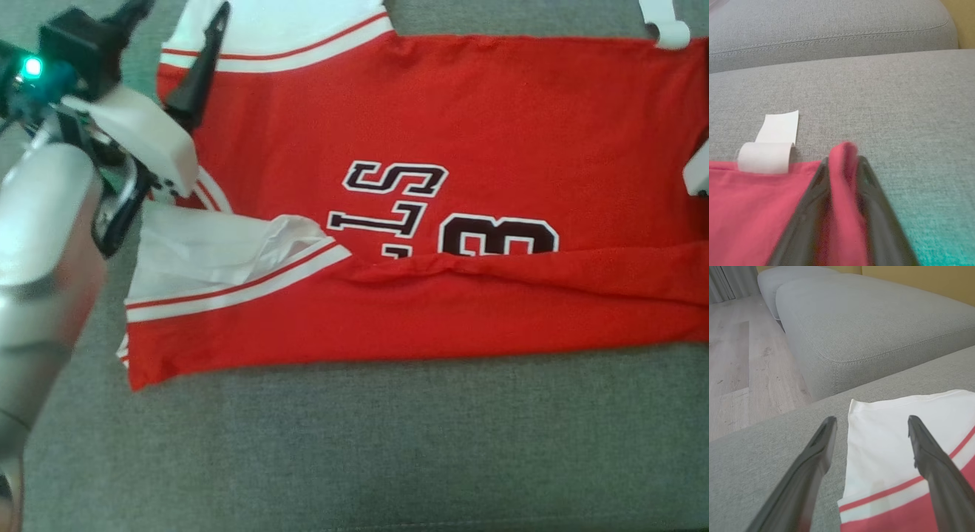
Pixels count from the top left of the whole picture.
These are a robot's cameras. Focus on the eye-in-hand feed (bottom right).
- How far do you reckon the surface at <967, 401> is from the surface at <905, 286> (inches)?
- Best guess: 30.7 inches.
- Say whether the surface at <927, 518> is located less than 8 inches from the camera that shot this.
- yep
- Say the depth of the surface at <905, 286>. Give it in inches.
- I'd say 30.2 inches.
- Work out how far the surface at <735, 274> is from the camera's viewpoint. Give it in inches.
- 106.4 inches, roughly.
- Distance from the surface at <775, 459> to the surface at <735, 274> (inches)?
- About 132.3 inches apart.
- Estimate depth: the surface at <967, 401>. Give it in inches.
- Roughly 7.1 inches from the viewpoint.
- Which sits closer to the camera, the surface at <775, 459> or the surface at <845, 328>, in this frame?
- The surface at <775, 459> sits closer.
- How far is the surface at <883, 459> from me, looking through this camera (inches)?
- Maybe 6.0 inches.
